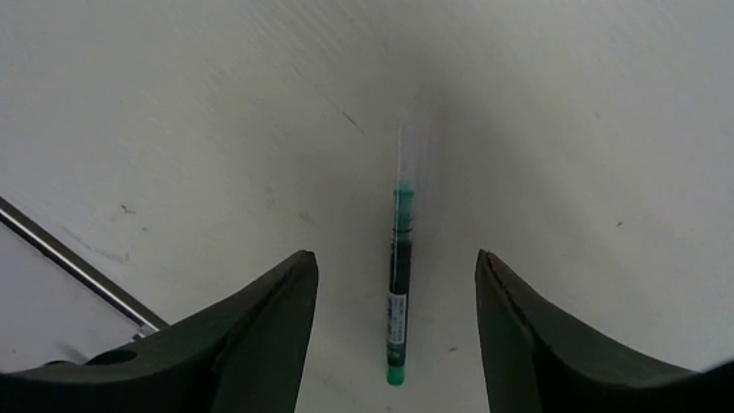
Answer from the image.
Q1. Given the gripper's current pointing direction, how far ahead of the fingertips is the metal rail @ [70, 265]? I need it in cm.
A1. 6.0 centimeters.

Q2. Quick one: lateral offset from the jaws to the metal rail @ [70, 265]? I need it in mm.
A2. 171 millimeters to the left.

